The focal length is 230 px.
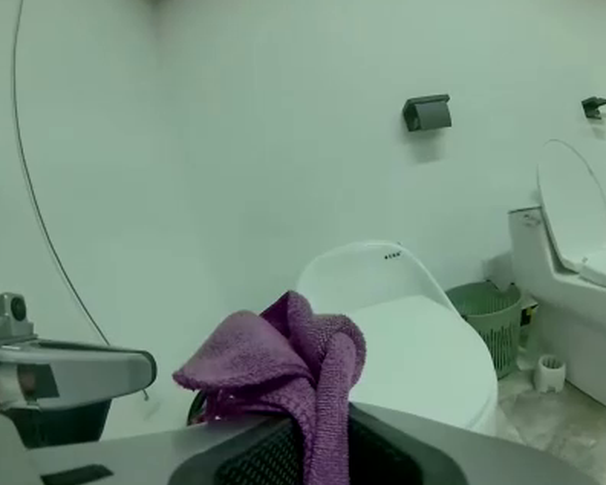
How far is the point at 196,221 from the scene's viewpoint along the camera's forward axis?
3.625ft

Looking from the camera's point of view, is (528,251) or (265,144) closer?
(528,251)

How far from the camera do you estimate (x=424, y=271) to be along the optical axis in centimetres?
59.2

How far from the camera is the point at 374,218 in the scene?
3.137ft

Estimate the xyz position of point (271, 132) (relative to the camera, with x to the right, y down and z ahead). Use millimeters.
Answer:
(-141, -490, 1010)

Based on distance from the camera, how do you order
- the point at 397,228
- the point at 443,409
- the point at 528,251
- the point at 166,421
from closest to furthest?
1. the point at 443,409
2. the point at 166,421
3. the point at 528,251
4. the point at 397,228

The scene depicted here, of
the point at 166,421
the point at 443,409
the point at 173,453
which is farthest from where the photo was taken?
the point at 166,421

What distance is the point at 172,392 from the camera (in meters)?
0.598

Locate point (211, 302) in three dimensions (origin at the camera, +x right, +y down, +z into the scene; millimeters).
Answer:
(-422, 263, 1005)

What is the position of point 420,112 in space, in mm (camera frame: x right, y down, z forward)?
(435, -518, 798)

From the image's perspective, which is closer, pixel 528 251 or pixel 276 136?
pixel 528 251

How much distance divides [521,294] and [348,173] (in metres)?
0.832

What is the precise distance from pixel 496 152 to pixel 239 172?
1.157 m

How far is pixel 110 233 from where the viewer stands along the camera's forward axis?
24.46 inches

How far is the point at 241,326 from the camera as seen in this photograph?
105 millimetres

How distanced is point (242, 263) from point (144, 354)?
3.181ft

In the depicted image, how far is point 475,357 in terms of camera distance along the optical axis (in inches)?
11.18

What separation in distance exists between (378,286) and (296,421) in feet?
1.986

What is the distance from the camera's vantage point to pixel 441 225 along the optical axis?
90.2 cm

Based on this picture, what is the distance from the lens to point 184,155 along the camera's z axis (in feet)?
3.577

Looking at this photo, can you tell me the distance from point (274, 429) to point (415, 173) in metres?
1.038

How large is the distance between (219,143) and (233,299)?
750mm
